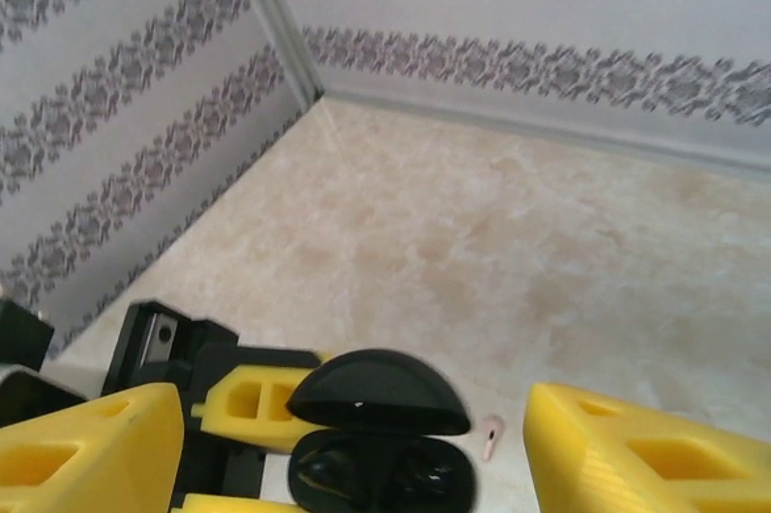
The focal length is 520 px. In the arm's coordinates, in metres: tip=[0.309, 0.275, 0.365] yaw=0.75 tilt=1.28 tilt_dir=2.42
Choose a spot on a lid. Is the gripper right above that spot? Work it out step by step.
Lid: pixel (374, 388)
Where the gripper would land: (418, 496)
Gap right in the image ≈ -0.004 m
Gap up in the image ≈ 0.019 m
Image right, in the arm's axes = (cos(yaw), sin(yaw)) = (cos(0.75), sin(0.75)) = (0.732, 0.682)
Image up, in the arm's axes = (-sin(yaw), cos(yaw)) = (-0.682, 0.732)
Move = gap right · image right + gap up · image up = -0.004 · (0.732, 0.682) + 0.019 · (-0.682, 0.732) = (-0.016, 0.011) m
New position = tip + move = (0.309, 0.275) + (-0.016, 0.011) = (0.293, 0.286) m
Distance to move = √((-0.016)² + 0.011²) = 0.019 m
Lined up (within 0.02 m)? 0.019 < 0.02, so yes
